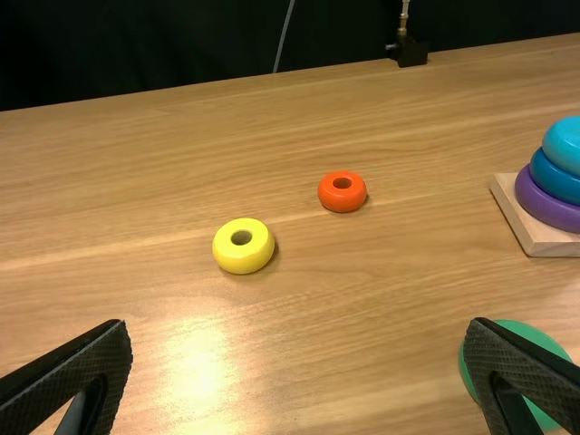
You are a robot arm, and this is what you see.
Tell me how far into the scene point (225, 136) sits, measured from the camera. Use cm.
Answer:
43.8 centimetres
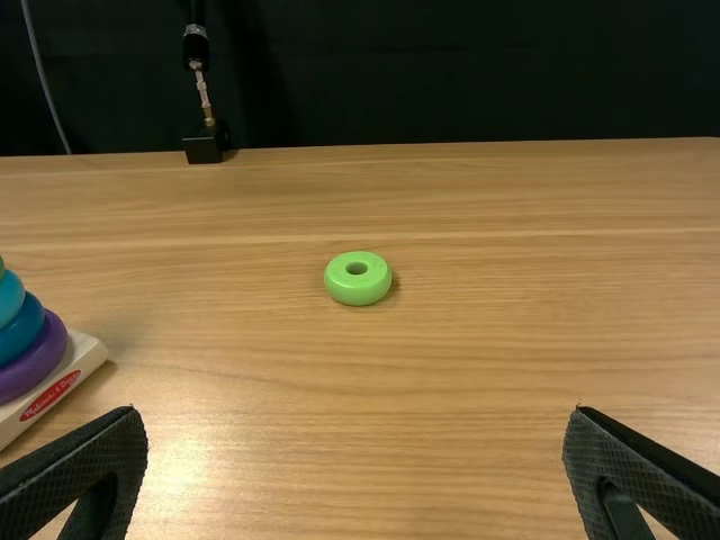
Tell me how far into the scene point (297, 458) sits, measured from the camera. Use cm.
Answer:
24.0 centimetres
